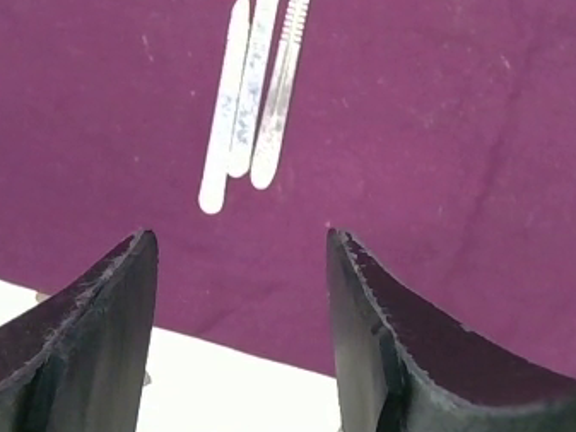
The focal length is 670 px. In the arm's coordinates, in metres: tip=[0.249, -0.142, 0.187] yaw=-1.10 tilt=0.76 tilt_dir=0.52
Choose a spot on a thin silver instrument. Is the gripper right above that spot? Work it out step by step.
Thin silver instrument: at (270, 137)
Spot straight below the gripper: (275, 151)
Gap right in the image ≈ -0.002 m
Gap up in the image ≈ 0.007 m
Image right, in the arm's axes = (cos(yaw), sin(yaw)) = (cos(-1.10), sin(-1.10)) = (0.454, -0.891)
Image up, in the arm's axes = (-sin(yaw), cos(yaw)) = (0.891, 0.454)
Move = gap right × image right + gap up × image up = -0.002 × (0.454, -0.891) + 0.007 × (0.891, 0.454) = (0.005, 0.005) m
Target = tip + move = (0.249, -0.142) + (0.005, 0.005) = (0.254, -0.137) m
Length of the move = √(0.005² + 0.005²) = 0.007 m
Lined up (within 0.02 m)? 0.007 < 0.02, so yes
